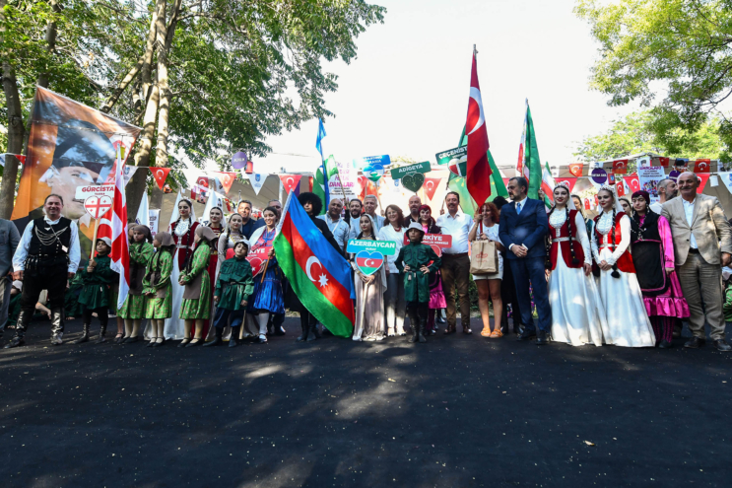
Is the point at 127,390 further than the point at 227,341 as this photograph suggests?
No

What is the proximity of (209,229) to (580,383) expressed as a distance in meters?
4.55

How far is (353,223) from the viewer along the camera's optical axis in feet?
22.8

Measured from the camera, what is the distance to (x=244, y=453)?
2471mm

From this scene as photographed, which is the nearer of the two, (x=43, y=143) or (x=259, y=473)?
(x=259, y=473)

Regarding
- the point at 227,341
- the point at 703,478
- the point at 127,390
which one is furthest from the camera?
the point at 227,341

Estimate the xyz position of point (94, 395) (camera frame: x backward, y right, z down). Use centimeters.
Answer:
(-356, -216, 121)

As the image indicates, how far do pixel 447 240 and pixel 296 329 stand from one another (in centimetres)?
280

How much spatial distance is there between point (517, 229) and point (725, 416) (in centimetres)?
278

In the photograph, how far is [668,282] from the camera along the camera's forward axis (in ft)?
16.1

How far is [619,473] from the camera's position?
7.22 feet

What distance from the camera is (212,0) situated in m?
12.8

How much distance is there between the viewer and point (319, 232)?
5.82 meters

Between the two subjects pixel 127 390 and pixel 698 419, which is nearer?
pixel 698 419

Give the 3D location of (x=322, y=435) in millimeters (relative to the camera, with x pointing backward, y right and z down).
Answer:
(-2709, -262, 1155)

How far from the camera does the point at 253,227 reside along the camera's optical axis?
7070 millimetres

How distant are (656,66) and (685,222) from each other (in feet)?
34.5

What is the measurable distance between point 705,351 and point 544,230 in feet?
6.60

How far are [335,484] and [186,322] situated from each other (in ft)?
13.9

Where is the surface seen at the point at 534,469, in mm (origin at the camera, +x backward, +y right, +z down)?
(-2250, 846, 1132)

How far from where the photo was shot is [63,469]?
2.34 meters

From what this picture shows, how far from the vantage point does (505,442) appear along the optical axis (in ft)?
8.43

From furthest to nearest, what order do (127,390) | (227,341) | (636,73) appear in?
(636,73), (227,341), (127,390)
